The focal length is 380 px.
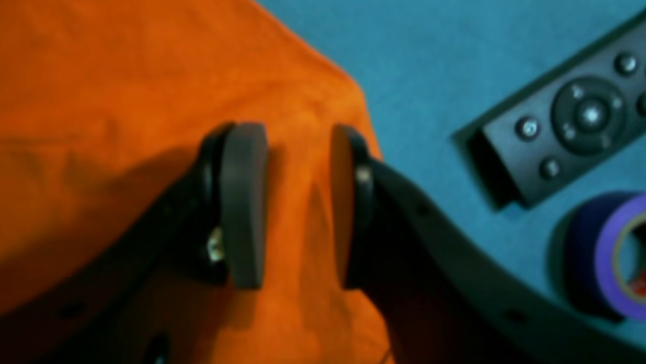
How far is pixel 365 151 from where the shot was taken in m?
0.091

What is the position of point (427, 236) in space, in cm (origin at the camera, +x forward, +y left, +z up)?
(7.4, -1.9, -1.0)

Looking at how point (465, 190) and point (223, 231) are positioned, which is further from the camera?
point (465, 190)

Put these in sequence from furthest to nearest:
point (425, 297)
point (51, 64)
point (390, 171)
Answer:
point (51, 64) > point (390, 171) > point (425, 297)

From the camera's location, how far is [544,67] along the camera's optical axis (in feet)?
0.544

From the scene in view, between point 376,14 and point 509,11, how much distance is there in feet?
0.189

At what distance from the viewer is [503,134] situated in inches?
5.95

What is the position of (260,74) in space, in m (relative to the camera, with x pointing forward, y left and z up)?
(0.142, 0.024, 0.041)

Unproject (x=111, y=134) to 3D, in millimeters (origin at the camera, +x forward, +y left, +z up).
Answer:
(132, 77, 17)

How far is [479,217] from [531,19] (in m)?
0.085

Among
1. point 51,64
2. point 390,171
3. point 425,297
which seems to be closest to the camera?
point 425,297

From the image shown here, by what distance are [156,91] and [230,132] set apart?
0.059m

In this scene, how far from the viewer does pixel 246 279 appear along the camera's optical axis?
0.300ft

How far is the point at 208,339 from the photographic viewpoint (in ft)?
0.468

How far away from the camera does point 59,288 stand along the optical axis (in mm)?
59

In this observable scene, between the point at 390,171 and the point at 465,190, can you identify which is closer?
the point at 390,171

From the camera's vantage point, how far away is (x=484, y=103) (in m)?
0.162

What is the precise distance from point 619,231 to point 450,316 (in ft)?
0.434

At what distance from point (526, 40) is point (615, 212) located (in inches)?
3.03

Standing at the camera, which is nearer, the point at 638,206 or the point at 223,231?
the point at 223,231

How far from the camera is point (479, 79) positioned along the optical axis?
161 millimetres

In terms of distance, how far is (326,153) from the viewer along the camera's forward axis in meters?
0.147

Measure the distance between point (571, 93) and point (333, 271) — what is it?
0.116m
